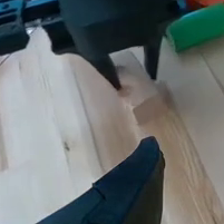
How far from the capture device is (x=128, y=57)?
0.366 m

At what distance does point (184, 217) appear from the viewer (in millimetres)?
268

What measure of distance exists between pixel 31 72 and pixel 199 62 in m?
0.171

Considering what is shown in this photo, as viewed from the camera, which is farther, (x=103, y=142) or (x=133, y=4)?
(x=103, y=142)

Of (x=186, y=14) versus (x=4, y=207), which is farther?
(x=186, y=14)

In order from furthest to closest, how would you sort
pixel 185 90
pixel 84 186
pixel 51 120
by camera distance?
pixel 51 120
pixel 185 90
pixel 84 186

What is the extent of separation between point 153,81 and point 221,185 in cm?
11.9

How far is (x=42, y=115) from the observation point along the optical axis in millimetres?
356

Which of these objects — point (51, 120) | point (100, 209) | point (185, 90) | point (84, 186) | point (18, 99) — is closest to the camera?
point (100, 209)

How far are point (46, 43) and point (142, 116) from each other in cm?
14.8

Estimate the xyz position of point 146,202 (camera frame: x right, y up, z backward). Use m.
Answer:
(0.008, -0.019, -0.078)

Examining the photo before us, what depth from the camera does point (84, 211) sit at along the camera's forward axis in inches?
2.63

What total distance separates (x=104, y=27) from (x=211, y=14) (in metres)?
0.172

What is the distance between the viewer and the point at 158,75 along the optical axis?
0.344 metres

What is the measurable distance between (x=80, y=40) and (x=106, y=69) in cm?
8.5

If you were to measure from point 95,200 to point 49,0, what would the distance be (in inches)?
8.27

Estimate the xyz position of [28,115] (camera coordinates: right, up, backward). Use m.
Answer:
(-0.076, -0.003, -0.360)

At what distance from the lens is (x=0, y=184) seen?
329mm

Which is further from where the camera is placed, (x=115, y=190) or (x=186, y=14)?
(x=186, y=14)

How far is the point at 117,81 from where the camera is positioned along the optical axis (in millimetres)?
314

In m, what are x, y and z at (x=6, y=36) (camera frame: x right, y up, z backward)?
(-0.067, 0.049, -0.249)

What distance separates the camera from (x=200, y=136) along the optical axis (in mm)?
299

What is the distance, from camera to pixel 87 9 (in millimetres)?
198
